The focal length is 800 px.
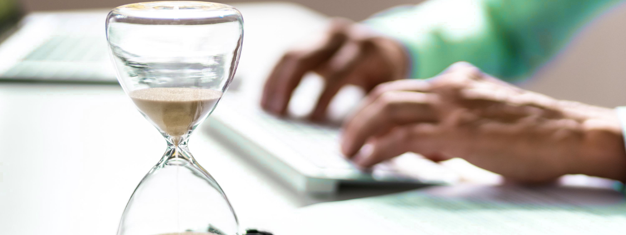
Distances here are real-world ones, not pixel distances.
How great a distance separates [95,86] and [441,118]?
599 millimetres

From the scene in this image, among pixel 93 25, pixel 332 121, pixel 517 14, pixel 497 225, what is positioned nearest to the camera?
pixel 497 225

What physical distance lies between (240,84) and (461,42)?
0.37 metres

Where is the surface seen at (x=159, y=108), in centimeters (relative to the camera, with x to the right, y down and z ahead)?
(-10, -1, 51)

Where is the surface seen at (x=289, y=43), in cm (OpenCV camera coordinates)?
(-5, -14, 157)

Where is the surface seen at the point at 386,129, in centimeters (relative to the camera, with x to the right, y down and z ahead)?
(8, 1, 85)

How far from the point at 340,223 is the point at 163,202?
16cm

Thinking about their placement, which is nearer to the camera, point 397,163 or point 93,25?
point 397,163

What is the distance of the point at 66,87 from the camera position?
47.8 inches

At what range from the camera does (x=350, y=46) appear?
3.91 ft

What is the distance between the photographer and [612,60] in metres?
3.01

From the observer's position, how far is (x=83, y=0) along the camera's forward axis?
121 inches

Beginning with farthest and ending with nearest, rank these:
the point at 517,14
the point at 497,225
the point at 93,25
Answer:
the point at 93,25, the point at 517,14, the point at 497,225

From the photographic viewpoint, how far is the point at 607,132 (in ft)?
2.65

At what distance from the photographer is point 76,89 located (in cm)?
121

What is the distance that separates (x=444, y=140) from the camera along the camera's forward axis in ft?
2.69

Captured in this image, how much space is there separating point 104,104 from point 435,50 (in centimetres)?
52

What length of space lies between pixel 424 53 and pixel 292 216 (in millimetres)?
653

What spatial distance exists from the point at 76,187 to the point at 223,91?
0.99ft

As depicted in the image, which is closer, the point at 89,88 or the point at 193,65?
the point at 193,65

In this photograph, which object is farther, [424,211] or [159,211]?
[424,211]

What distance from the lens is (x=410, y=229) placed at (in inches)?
25.7

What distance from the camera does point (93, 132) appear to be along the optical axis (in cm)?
98
